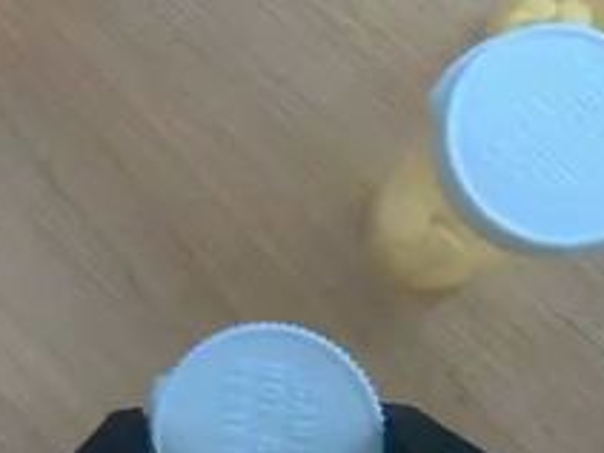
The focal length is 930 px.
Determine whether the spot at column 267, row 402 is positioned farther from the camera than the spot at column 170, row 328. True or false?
False.
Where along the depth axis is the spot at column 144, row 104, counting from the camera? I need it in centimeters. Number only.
17.0
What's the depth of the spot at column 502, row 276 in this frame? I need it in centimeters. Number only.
17.2
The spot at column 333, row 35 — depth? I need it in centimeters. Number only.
17.7
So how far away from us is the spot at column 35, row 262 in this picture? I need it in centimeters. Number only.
16.2
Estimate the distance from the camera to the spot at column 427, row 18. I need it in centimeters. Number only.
18.0
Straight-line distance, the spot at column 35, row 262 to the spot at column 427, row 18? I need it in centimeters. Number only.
8.5
